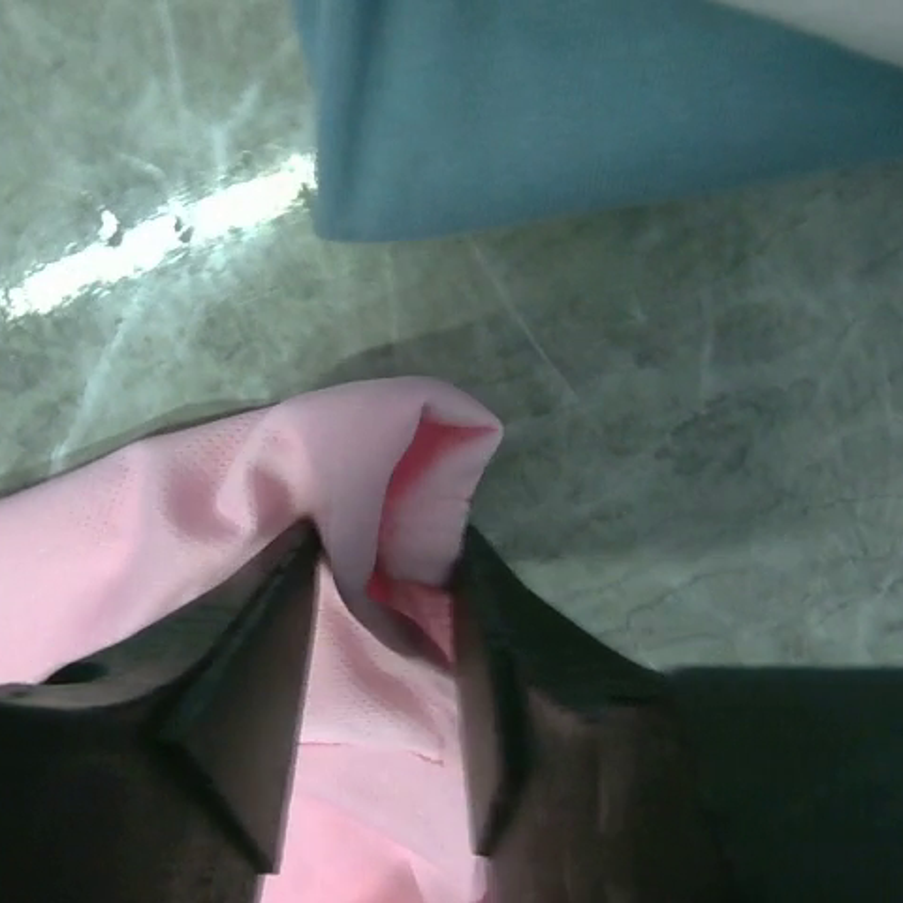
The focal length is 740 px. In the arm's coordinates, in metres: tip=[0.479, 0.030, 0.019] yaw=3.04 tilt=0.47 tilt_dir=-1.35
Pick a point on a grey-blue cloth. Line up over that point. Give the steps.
Grey-blue cloth: pixel (475, 113)
Where the gripper would land: (382, 539)
Error right in the picture: about 0.018 m
Error up in the picture: about 0.078 m
Picture right, in the arm's axes = (cos(yaw), sin(yaw)) = (cos(3.04), sin(3.04)) = (-0.995, 0.101)
Picture up, in the arm's axes = (-sin(yaw), cos(yaw)) = (-0.101, -0.995)
Move = error right * picture right + error up * picture up = 0.018 * (-0.995, 0.101) + 0.078 * (-0.101, -0.995) = (-0.026, -0.076) m
Target = tip + move = (0.479, 0.030) + (-0.026, -0.076) = (0.453, -0.046) m
Distance to move = sqrt((-0.026)^2 + (-0.076)^2) = 0.080 m
Lined up to begin with (within 0.02 m)? 0.080 >= 0.02, so no
